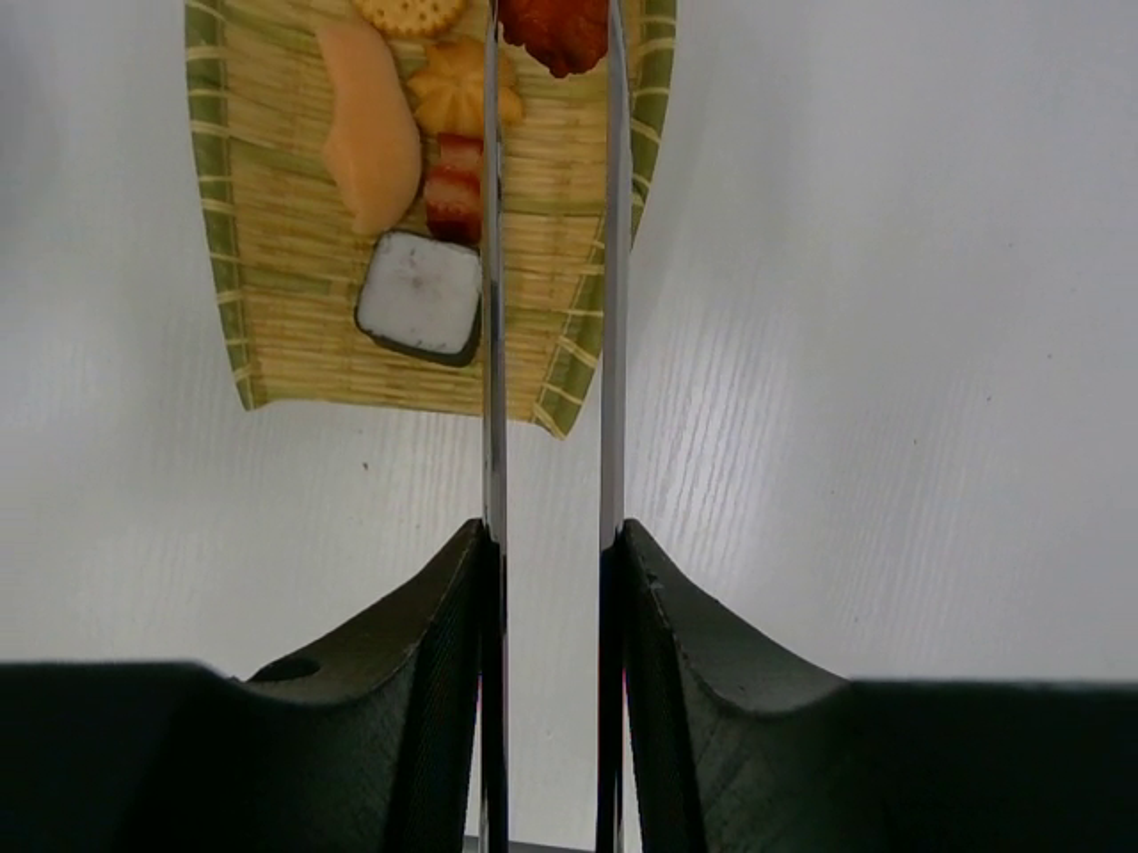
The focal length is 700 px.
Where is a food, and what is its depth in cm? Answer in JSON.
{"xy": [374, 155], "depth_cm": 25.7}
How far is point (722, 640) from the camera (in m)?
0.084
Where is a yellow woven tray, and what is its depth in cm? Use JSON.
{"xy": [290, 265], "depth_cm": 26.0}
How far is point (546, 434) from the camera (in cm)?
29.8
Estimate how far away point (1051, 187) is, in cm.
29.0
